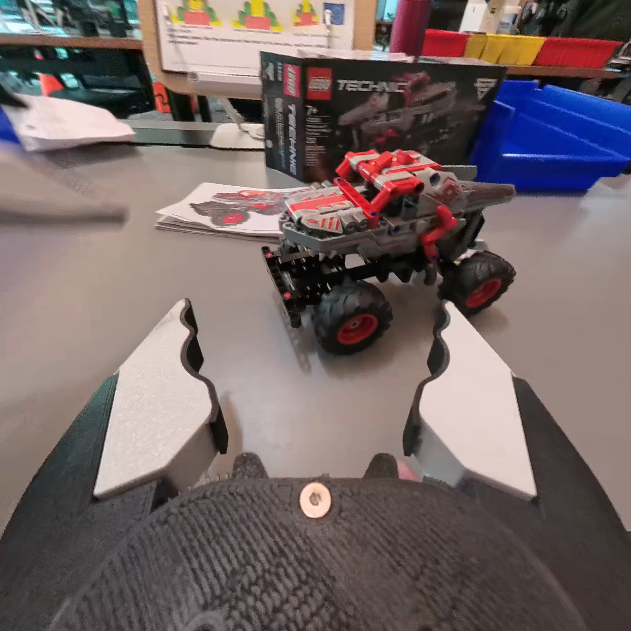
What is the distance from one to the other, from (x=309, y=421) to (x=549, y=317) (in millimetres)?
236

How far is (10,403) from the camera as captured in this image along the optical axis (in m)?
0.168

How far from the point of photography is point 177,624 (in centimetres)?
3.7

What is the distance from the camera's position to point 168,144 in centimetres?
50.5

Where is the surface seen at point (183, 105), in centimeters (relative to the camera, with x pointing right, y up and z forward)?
(-38.1, 60.4, 76.3)

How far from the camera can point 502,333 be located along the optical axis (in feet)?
0.735

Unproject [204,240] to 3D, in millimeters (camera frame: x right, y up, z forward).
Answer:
(-124, 84, 297)

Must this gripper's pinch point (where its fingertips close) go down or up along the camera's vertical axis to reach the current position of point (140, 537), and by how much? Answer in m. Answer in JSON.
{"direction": "down", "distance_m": 0.052}

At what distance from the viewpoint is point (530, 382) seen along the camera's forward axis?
194 millimetres

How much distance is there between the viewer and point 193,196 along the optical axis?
36.0 centimetres

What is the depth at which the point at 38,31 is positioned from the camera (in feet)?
4.022

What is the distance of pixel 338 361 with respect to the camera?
0.200 metres

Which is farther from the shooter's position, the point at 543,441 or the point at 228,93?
the point at 228,93

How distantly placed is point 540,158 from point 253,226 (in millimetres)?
422

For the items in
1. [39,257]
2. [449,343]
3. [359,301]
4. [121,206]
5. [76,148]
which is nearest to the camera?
[449,343]

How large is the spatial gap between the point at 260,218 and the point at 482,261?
23.9 cm

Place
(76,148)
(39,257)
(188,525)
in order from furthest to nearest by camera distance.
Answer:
(76,148) > (39,257) > (188,525)

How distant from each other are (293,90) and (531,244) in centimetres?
35.4

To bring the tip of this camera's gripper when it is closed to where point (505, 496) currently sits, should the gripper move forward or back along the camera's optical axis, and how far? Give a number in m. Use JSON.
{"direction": "back", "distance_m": 0.099}

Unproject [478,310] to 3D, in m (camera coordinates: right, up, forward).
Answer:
(0.138, 0.005, 0.224)

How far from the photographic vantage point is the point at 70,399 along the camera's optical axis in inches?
6.75

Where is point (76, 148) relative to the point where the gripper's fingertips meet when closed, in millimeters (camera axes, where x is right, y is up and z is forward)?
(-420, 279, 313)

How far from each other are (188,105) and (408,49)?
624 millimetres

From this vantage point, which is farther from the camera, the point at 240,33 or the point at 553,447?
the point at 240,33

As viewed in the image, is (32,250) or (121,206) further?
(121,206)

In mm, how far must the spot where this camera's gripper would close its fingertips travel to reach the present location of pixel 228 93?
444

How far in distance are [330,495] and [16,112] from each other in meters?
0.648
